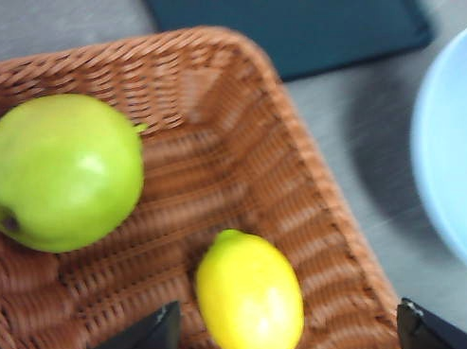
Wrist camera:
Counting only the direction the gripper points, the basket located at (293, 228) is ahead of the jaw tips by 6.0 inches.
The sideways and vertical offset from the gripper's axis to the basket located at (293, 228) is 0.1 inches to the right and 1.1 inches down.
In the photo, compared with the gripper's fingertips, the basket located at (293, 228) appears higher.
